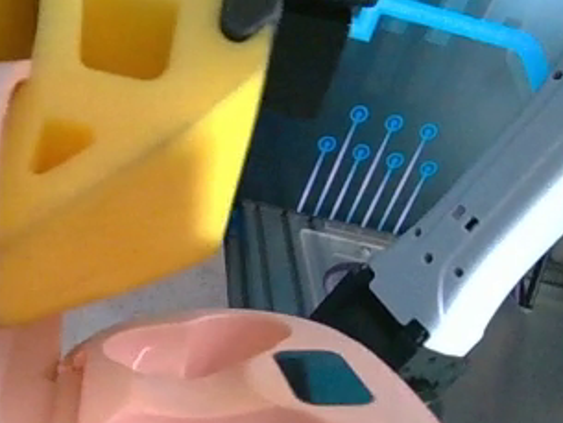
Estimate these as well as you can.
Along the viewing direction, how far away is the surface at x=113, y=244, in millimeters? 70 mm
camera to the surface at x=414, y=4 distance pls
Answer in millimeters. 666 mm
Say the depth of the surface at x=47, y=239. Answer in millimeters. 64 mm
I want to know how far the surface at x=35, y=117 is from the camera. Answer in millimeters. 64 mm
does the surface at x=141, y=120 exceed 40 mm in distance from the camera yes
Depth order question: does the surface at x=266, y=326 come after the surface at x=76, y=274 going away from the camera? yes
